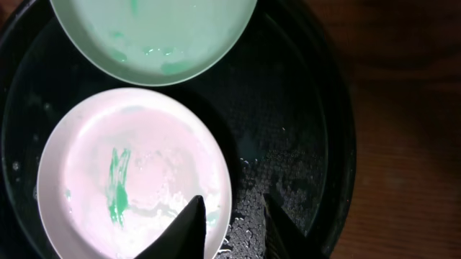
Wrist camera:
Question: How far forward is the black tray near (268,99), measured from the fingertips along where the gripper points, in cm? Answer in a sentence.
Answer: Counting only the direction the gripper points, the black tray near (268,99) is ahead of the jaw tips by 12.2 cm.

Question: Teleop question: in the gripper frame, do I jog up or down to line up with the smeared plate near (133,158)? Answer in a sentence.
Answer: To aim directly at the smeared plate near (133,158), the end effector must shift, in its own frame, down.

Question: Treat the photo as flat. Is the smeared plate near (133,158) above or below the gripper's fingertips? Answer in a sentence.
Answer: The smeared plate near (133,158) appears above the gripper's fingertips in the photo.

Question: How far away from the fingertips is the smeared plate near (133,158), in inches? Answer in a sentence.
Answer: The separation between the fingertips and the smeared plate near (133,158) measures 6.1 in.

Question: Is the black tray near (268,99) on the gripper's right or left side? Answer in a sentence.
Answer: To grasp the black tray near (268,99), the jaws have to slide right.

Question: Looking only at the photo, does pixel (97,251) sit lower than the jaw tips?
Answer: Yes.

